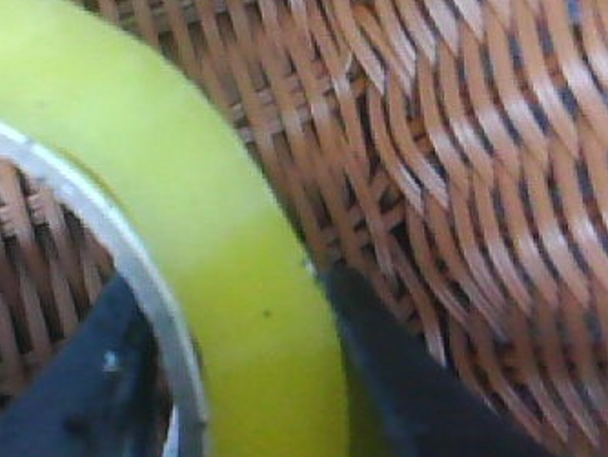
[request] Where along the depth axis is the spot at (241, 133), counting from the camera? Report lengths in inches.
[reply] 6.0 in
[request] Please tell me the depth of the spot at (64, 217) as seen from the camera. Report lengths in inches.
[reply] 5.9 in
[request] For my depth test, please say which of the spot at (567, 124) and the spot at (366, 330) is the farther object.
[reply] The spot at (567, 124)
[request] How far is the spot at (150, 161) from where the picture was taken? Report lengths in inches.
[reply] 3.6 in
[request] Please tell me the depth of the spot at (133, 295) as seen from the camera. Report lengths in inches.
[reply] 4.0 in
